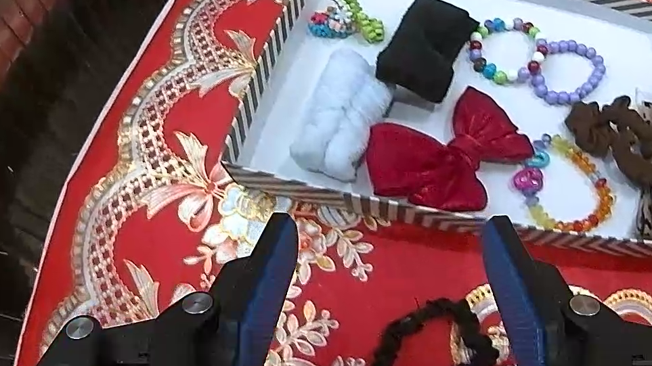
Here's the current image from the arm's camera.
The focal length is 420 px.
### In the robot's view, is the white fluffy scrunchie narrower than 0.052 meters? Format: JSON
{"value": true}

### In this photo, which way must the red cloth at pixel (425,170) travel vertically to reach the chevron-striped box at pixel (639,38): up or down? Format: JSON
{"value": "up"}

### To bring the white fluffy scrunchie to the chevron-striped box at pixel (639,38), should the robot move it toward the left or the right side of the image? Format: JSON
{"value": "right"}

### To sit in the horizontal centre of the image, should the red cloth at pixel (425,170) move right or left? Format: JSON
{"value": "left"}

### Where is the white fluffy scrunchie vertically in the frame compared to the chevron-striped box at pixel (639,38), up or down? Format: JSON
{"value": "down"}

